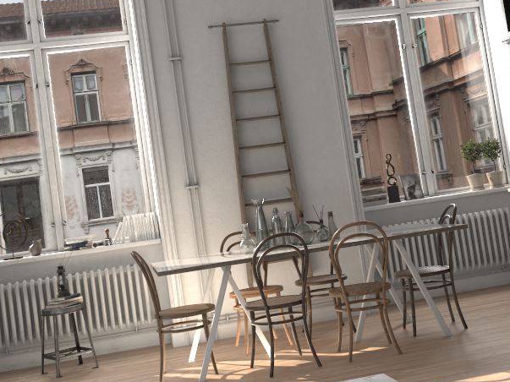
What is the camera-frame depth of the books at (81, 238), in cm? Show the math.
Opposite edges: (65, 240), (93, 237)
Real size across the line of sight: about 26.1 cm
Size in pixels = sqrt((93 - 65)^2 + (240 - 237)^2) = 28 px
Focal length: about 750 px
Distance from the camera = focal length * real size / size in pixels = 750 * 26.1 / 28 = 699.1 cm
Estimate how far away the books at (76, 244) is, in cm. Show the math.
Opposite edges: (64, 244), (91, 243)
Real size across the line of sight: about 24.7 cm
Size in pixels = sqrt((91 - 64)^2 + (244 - 243)^2) = 27 px
Distance from the camera = focal length * real size / size in pixels = 750 * 24.7 / 27 = 686.1 cm
